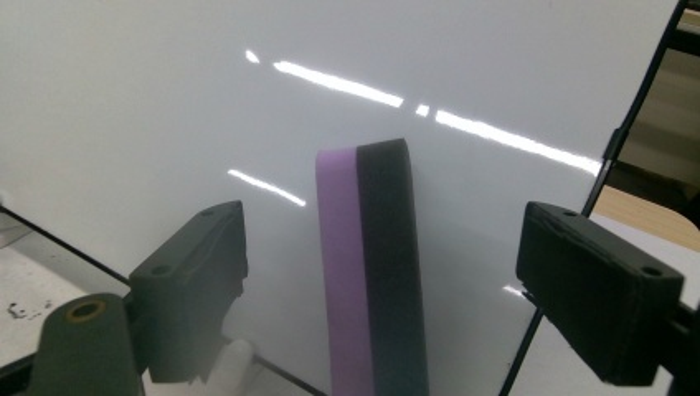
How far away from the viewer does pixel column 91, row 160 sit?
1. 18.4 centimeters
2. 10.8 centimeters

1. 18.4 centimeters

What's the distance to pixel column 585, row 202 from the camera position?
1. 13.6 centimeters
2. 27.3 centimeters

1. 13.6 centimeters

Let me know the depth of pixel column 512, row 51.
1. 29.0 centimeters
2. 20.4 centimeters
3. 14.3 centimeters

3. 14.3 centimeters

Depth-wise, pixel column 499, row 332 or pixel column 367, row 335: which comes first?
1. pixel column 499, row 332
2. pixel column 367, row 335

2. pixel column 367, row 335

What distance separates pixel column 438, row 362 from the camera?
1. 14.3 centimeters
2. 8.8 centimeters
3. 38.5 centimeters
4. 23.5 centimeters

1. 14.3 centimeters

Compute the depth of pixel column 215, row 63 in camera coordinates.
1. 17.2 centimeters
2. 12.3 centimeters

1. 17.2 centimeters

